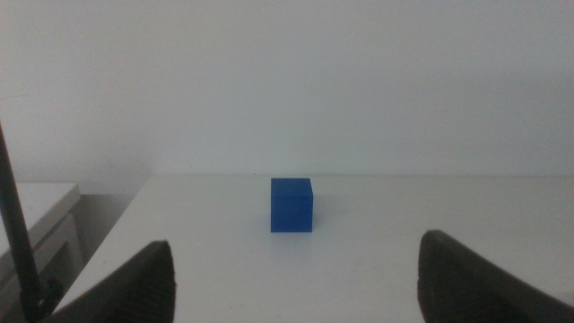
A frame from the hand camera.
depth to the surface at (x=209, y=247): 18.6 inches
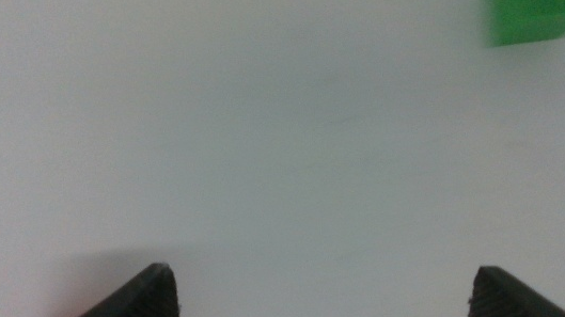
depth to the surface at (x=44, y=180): 12.7 inches
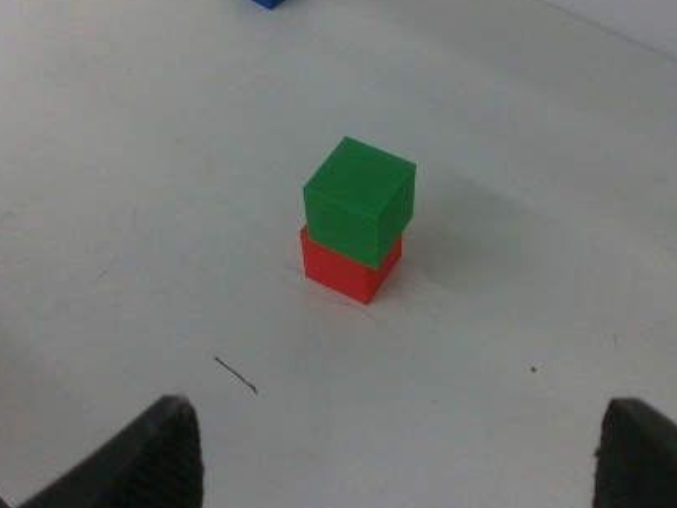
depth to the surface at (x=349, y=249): 18.4 inches
